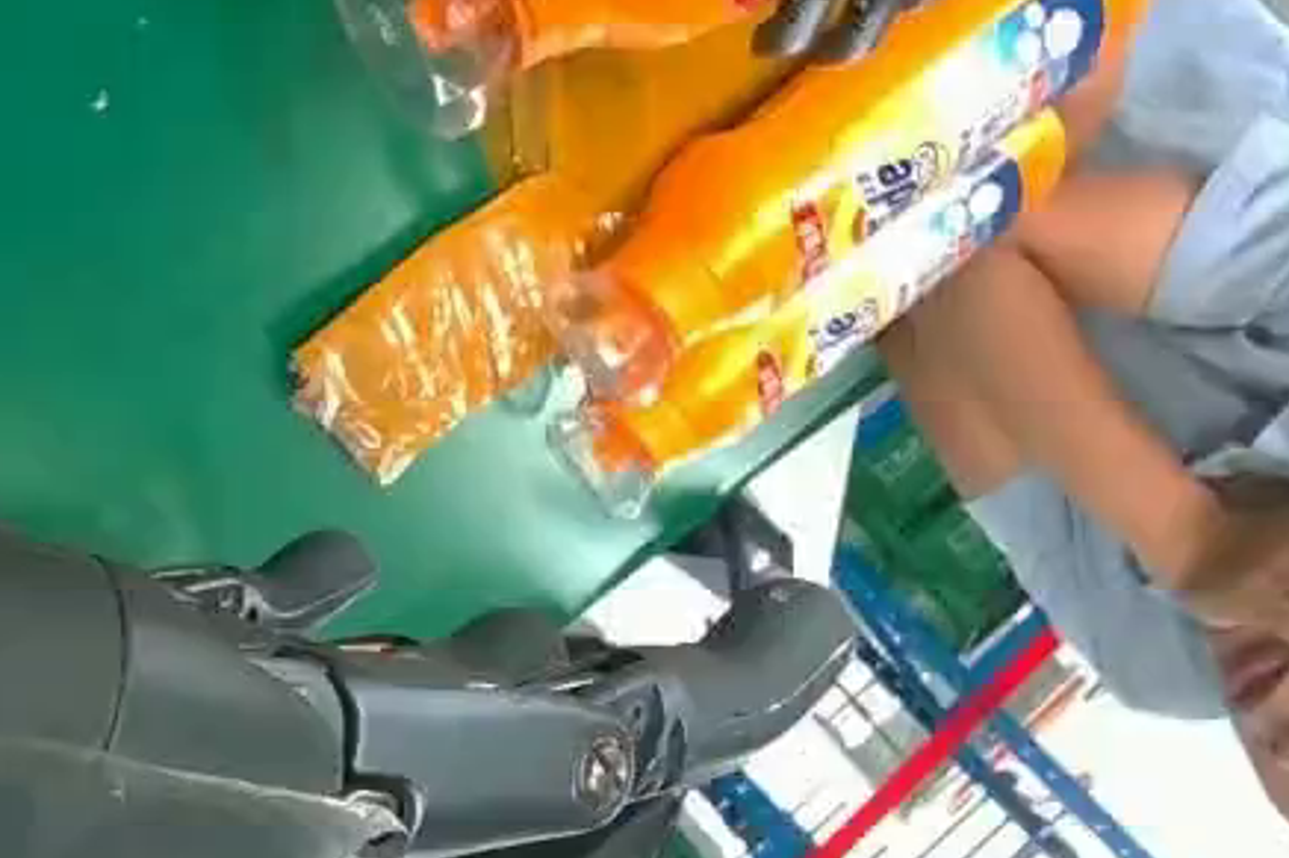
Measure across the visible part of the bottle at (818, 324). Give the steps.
Real size ≈ 27.3 cm
Edge pixels: (582, 475), (1062, 170)
Apparent size = √((1062 − 582)² + (475 − 170)²) = 569 px
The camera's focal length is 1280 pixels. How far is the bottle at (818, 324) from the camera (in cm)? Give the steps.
Depth = focal length × real size ÷ apparent size = 1280 × 27.3 ÷ 569 = 61.4 cm
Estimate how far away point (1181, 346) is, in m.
0.654
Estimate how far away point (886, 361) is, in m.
0.813
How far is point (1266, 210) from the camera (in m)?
0.609
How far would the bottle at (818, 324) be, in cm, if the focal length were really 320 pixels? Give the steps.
Depth = focal length × real size ÷ apparent size = 320 × 27.3 ÷ 569 = 15.4 cm
